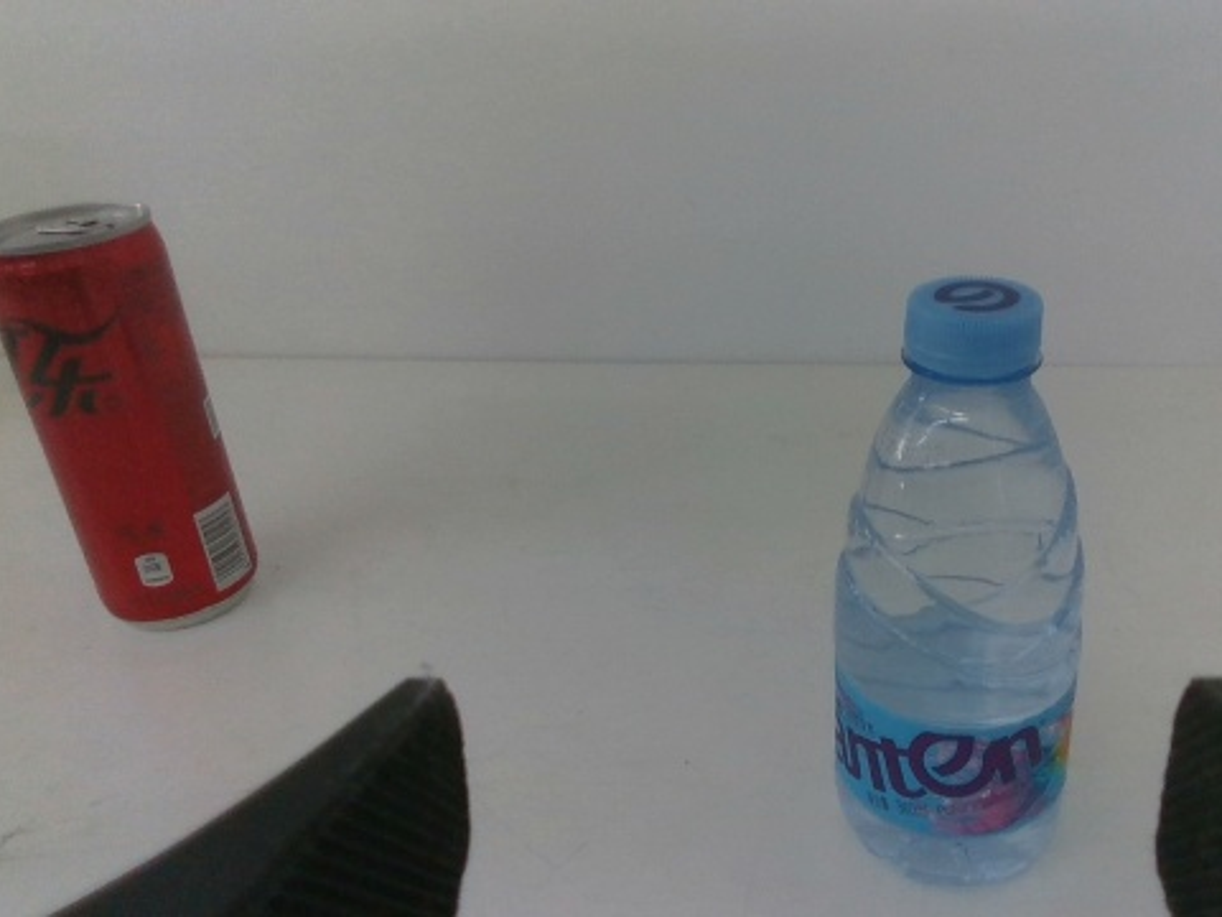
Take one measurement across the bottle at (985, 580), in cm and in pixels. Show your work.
Physical size ≈ 6.0 cm
Edges: (836, 580), (1080, 580)
Size in the image = 1080 − 836 = 244 px
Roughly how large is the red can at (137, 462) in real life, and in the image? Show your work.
Physical size ≈ 15.4 cm
Edges: (53, 209), (191, 623)
Size in the image = √((191 − 53)² + (623 − 209)²) = 436 px
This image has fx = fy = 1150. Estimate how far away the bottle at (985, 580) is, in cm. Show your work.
Distance from the camera = focal length × physical size / size in the image = 1150 × 6.0 / 244 = 28.3 cm
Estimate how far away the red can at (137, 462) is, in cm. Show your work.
Distance from the camera = focal length × physical size / size in the image = 1150 × 15.4 / 436 = 40.6 cm
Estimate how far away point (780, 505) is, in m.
0.50
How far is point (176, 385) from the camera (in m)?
0.41
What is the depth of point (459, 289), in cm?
65.4
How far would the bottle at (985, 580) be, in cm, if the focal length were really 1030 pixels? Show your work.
Distance from the camera = focal length × physical size / size in the image = 1030 × 6.0 / 244 = 25.3 cm
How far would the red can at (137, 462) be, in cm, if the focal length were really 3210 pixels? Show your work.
Distance from the camera = focal length × physical size / size in the image = 3210 × 15.4 / 436 = 113.4 cm
